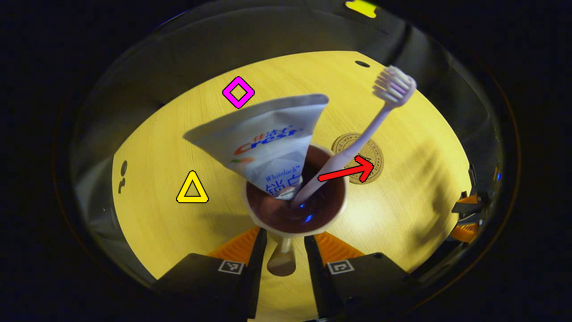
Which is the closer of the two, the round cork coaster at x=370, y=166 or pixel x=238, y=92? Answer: round cork coaster at x=370, y=166
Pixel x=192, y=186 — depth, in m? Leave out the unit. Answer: 0.200
